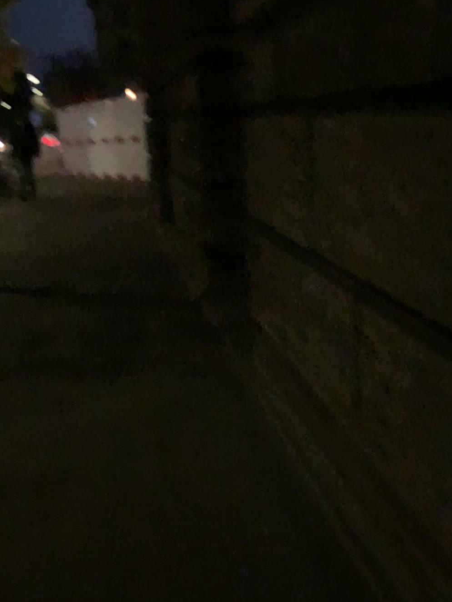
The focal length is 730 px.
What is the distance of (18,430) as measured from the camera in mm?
3295

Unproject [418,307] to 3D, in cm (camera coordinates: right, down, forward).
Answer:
(44, 1, 170)

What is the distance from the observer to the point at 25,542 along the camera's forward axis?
7.82 feet

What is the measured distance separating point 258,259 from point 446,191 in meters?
1.91

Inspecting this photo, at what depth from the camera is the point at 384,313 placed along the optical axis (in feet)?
6.28

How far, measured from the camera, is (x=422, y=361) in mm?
1712

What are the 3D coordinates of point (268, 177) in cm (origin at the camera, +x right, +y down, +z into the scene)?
(18, -52, 307)

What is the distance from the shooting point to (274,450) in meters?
2.94

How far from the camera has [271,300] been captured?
10.5 ft

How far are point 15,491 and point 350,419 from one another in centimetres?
131

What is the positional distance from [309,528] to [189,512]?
42cm

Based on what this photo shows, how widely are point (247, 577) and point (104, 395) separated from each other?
5.54 feet

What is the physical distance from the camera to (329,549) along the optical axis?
7.43ft

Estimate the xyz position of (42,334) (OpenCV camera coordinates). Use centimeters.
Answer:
(-122, 22, 484)

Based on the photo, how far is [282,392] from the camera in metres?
3.16

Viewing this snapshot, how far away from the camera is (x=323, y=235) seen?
239cm
